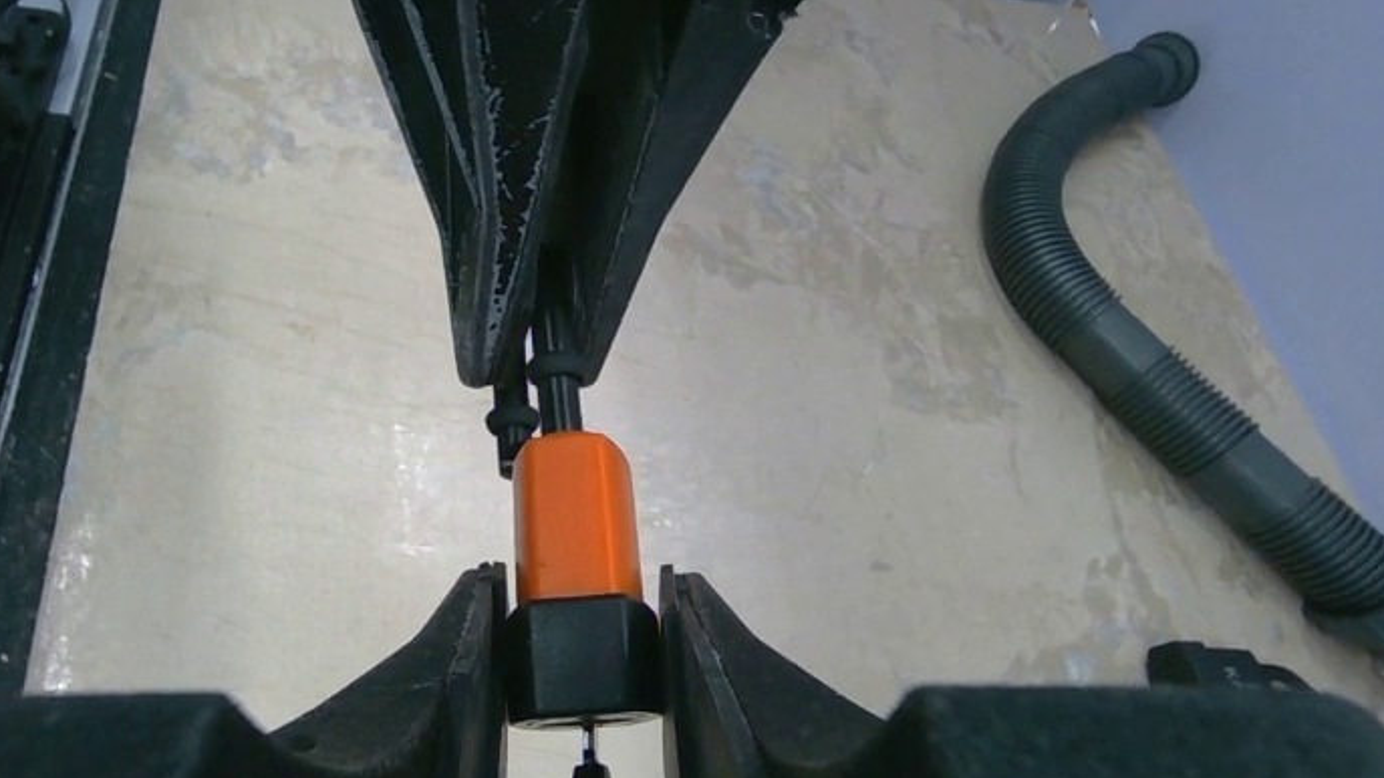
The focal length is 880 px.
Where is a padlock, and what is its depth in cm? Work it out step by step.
Pixel: (577, 516)
Edges: (569, 431), (585, 725)
Apparent size = sqrt((585 - 569)^2 + (725 - 431)^2) = 294 px
Real size ≈ 4.3 cm
Distance from the camera = focal length * real size / apparent size = 880 * 4.3 / 294 = 12.9 cm
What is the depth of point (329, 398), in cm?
41.4
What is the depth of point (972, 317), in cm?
52.8
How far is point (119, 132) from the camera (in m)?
0.464
